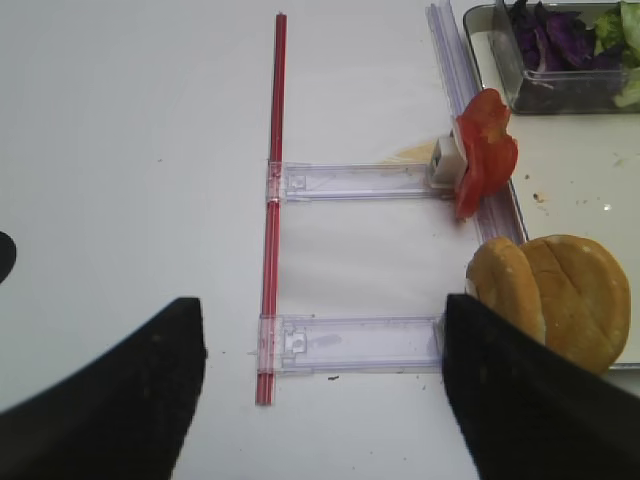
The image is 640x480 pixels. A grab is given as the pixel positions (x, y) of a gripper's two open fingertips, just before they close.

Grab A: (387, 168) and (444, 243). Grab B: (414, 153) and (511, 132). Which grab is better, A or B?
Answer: B

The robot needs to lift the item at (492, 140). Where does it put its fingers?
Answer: [[418, 162], [520, 170]]

